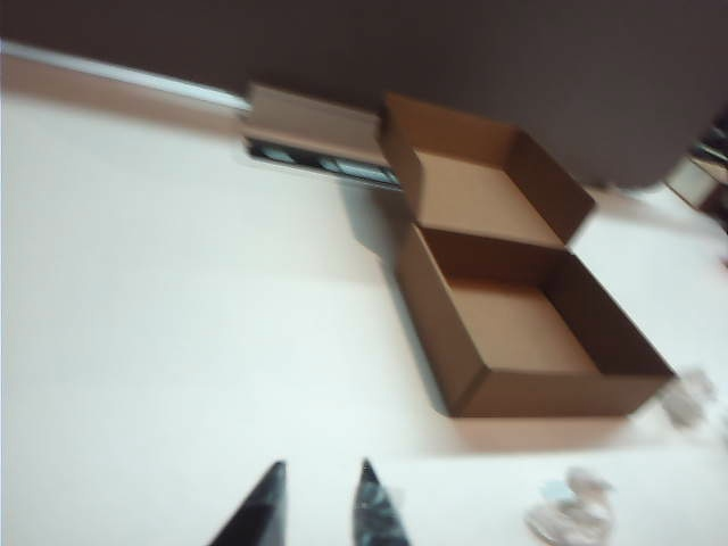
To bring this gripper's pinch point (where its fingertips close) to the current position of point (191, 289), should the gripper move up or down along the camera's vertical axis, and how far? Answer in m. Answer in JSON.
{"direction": "up", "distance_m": 0.026}

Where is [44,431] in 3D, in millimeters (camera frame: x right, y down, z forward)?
(-189, 90, 298)

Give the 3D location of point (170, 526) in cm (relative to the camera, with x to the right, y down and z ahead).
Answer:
(-11.1, 13.7, 28.2)

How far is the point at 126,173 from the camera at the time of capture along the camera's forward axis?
1.696ft

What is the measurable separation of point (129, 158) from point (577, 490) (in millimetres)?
518

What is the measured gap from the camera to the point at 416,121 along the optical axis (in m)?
0.65

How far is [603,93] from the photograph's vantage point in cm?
80.6

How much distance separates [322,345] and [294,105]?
389 millimetres

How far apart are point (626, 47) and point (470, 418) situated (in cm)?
63.1

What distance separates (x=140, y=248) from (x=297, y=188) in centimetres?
21.3

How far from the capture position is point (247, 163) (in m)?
0.61

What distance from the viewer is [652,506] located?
1.349ft

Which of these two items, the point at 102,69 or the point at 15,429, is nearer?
the point at 15,429

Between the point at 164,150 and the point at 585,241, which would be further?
the point at 585,241

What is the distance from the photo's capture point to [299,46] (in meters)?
0.66

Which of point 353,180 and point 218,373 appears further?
point 353,180

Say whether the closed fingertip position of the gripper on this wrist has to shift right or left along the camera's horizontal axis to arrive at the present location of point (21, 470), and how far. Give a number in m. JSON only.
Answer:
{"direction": "left", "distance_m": 0.181}

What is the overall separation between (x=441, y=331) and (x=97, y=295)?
271 millimetres

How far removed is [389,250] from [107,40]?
1.391 feet

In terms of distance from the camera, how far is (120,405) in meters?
0.33

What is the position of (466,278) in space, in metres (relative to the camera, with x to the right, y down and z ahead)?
(0.104, 0.004, 0.573)

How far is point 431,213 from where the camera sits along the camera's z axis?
1.778 feet

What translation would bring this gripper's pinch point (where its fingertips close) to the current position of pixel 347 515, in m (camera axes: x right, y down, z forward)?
(-0.007, 0.111, 0.225)

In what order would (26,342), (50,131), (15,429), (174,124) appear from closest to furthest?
(15,429) → (26,342) → (50,131) → (174,124)

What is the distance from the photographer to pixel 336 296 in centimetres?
47.9

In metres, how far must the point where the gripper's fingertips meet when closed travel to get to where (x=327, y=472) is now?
0.26

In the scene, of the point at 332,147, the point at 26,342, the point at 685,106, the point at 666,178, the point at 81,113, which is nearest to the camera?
the point at 26,342
